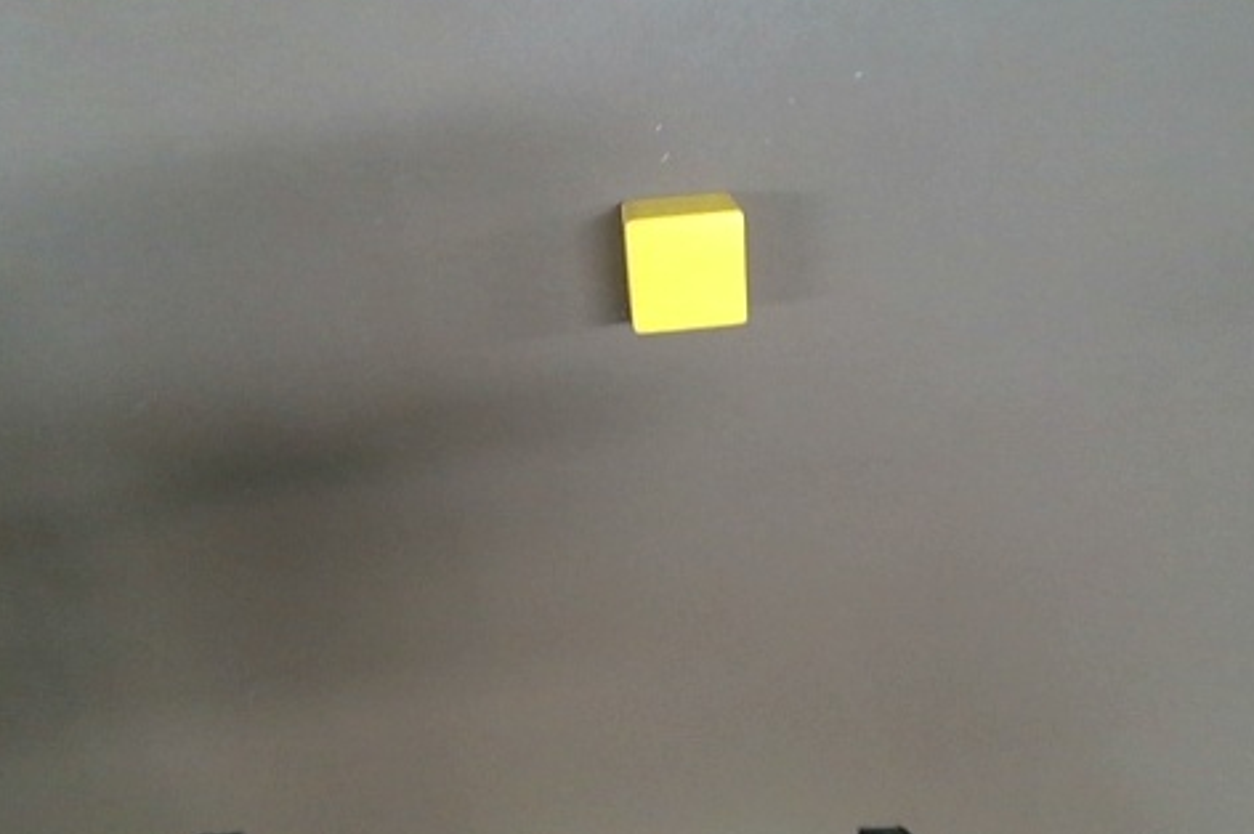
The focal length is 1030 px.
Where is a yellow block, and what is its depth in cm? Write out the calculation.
Location: (684, 243)
Edge pixels: (681, 199), (691, 328)
Size in the image = sqrt((691 - 681)^2 + (328 - 199)^2) = 129 px
Real size: about 5.6 cm
Distance from the camera = focal length * real size / size in the image = 1030 * 5.6 / 129 = 44.7 cm
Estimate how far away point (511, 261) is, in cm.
48.5
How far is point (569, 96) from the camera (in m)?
0.455
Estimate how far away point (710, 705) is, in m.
0.595
